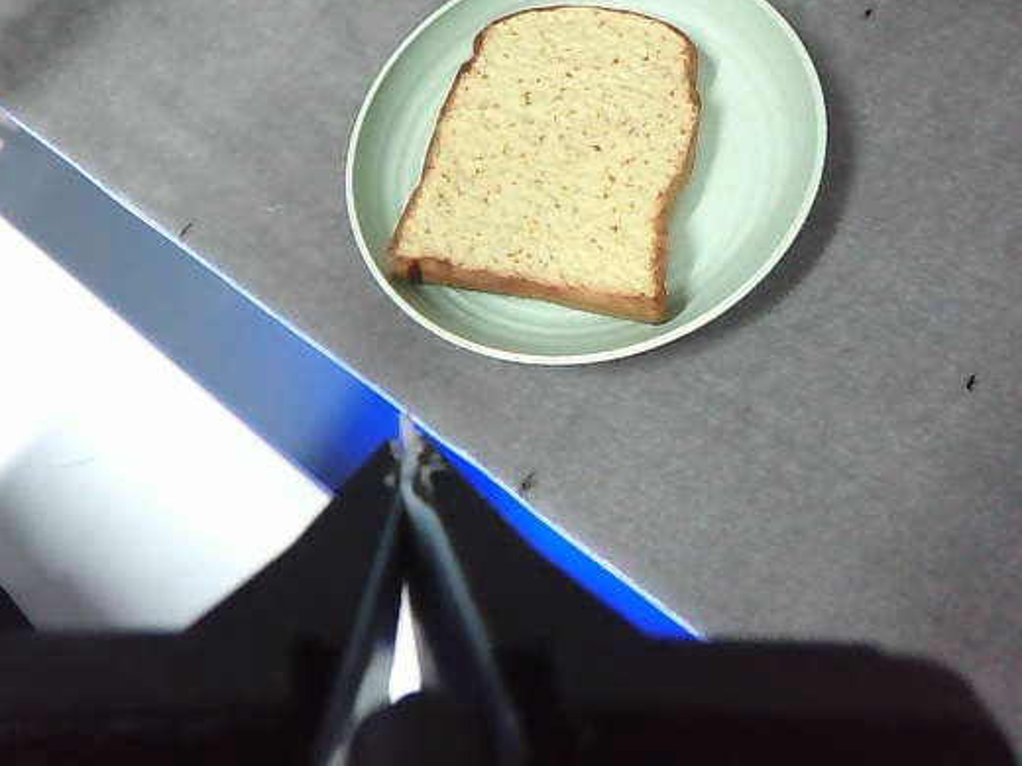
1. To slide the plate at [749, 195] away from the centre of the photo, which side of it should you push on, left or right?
left
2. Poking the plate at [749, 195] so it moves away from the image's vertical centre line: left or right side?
left
